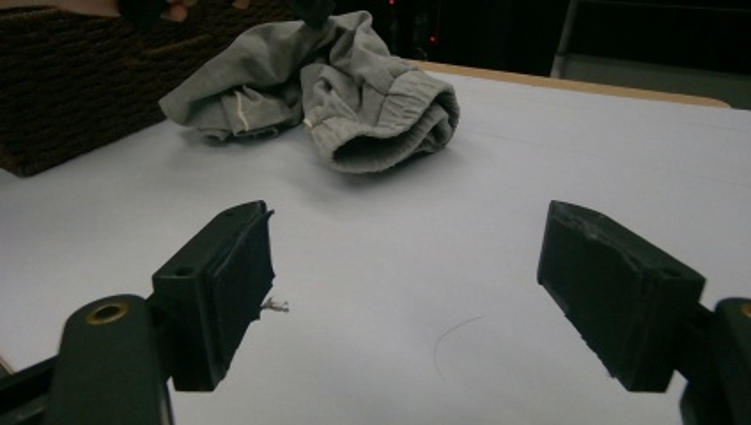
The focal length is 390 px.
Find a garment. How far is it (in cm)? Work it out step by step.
Location: (296, 75)
Edge pixels: (218, 56), (457, 119)
Span in the image = √((457 − 218)² + (119 − 56)²) = 247 px
True span ≈ 22.3 cm
Depth = focal length × true span / span in the image = 390 × 22.3 / 247 = 35.2 cm
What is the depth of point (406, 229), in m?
0.256
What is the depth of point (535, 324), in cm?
19.1
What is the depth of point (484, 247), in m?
0.239
